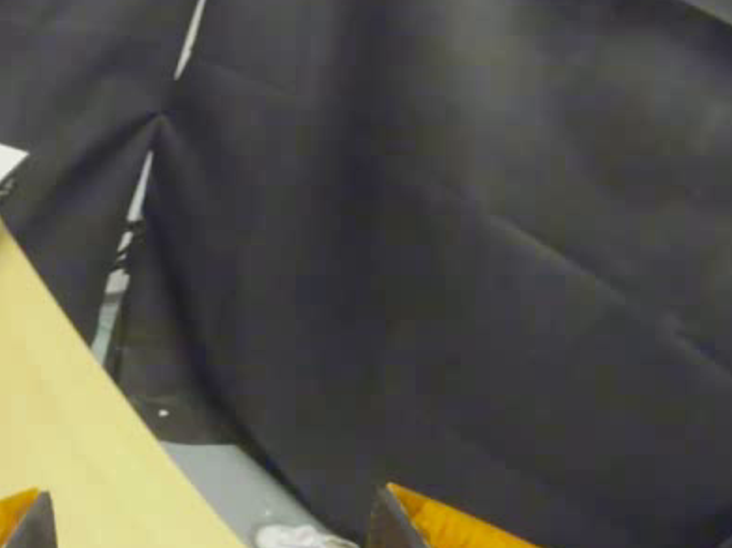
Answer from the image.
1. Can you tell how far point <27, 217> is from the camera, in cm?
88.7 cm
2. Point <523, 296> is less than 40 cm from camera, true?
nope
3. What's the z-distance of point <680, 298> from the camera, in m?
0.822 m
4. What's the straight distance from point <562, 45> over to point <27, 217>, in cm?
86.3 cm
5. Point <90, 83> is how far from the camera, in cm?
84.1 cm
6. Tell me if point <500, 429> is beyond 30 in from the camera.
yep
